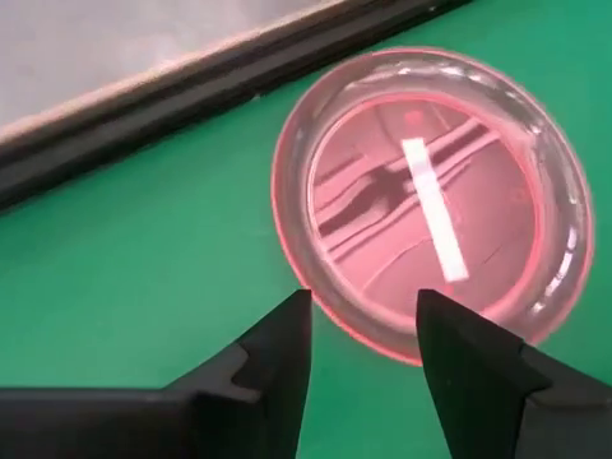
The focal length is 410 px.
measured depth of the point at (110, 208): 19.1 centimetres.
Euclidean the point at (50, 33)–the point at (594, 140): 29.9 centimetres.
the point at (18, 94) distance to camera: 20.2 centimetres.
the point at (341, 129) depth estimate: 21.1 centimetres.
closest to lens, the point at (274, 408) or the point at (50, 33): The point at (274, 408).
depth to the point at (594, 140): 22.8 centimetres.
